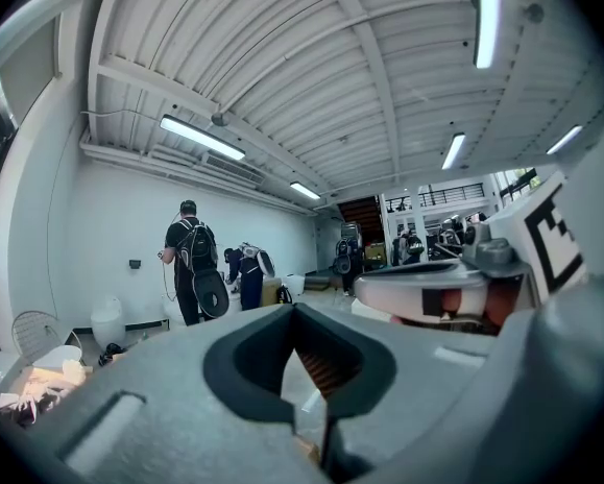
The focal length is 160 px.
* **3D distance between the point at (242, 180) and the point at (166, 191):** 1.5 meters
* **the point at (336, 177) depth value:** 3.6 meters
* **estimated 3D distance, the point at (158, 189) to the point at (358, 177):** 4.3 meters
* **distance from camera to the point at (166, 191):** 2.1 meters
